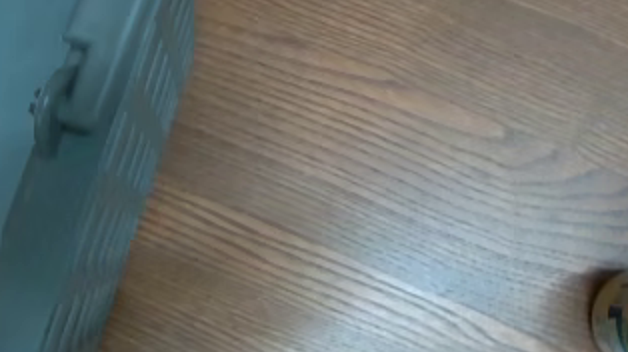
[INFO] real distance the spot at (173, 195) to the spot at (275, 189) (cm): 6.6
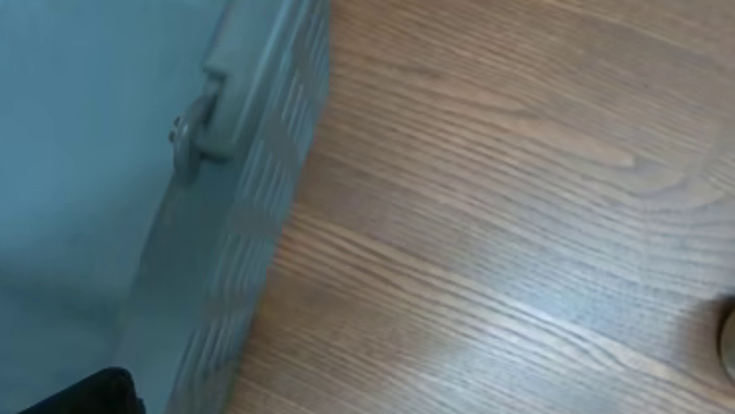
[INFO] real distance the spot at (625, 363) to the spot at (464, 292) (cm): 11.6
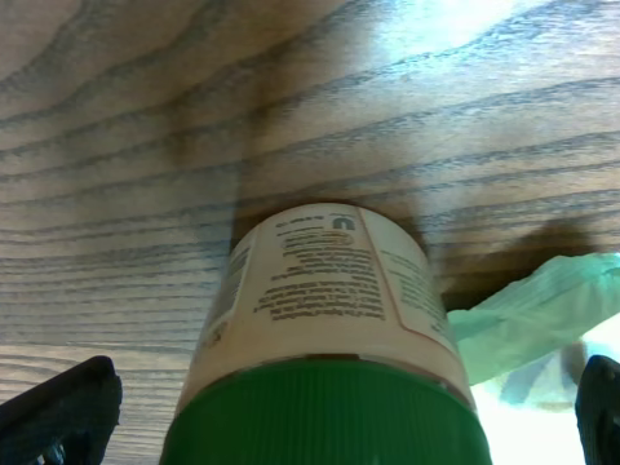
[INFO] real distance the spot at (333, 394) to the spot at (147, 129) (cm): 8.9
